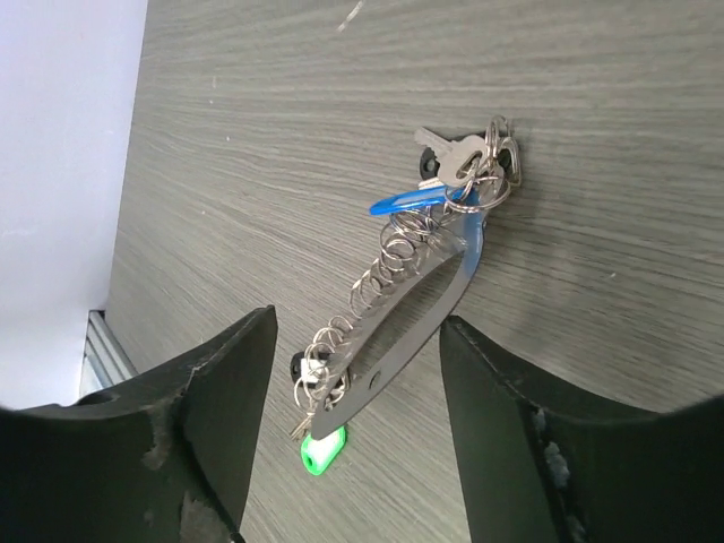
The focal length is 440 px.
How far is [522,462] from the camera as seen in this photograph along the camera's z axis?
0.075m

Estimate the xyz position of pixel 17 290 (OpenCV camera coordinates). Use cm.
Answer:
(-48.5, 2.7, 61.4)

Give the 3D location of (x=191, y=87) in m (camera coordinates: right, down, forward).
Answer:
(-0.172, -0.184, 0.441)

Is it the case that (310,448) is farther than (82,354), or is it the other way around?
(82,354)

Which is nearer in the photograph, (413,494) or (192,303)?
(413,494)

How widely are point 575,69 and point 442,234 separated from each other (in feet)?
0.268

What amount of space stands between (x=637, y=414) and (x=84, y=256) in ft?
2.436

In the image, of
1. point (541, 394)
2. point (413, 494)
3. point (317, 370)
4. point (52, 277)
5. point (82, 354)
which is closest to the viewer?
point (541, 394)

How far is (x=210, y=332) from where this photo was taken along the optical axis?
1.254ft

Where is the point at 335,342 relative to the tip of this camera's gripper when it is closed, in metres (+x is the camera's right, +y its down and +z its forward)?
(-0.013, 0.022, 0.102)

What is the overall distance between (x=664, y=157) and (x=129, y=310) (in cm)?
57.1

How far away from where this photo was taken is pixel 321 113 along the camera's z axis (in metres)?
0.283

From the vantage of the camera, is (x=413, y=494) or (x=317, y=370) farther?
(x=317, y=370)

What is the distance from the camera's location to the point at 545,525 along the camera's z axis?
2.80 inches

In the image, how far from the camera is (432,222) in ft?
0.648

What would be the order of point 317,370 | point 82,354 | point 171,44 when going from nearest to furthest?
1. point 317,370
2. point 171,44
3. point 82,354

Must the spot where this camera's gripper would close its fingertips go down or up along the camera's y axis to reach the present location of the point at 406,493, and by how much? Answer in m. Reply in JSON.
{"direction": "down", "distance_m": 0.092}

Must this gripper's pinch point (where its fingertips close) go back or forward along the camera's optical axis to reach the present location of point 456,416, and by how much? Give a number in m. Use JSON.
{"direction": "back", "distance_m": 0.025}

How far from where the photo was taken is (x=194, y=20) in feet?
1.456

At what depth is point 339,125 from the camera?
0.269 metres

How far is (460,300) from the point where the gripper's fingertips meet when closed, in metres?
0.069

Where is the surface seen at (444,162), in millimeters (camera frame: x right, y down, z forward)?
(35, -47, 193)

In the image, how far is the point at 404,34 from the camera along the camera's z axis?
0.233 m

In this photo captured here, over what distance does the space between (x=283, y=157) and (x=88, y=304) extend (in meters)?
0.536

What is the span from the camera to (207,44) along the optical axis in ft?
1.371

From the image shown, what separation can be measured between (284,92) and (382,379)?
216mm

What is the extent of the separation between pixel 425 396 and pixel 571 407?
0.146 metres
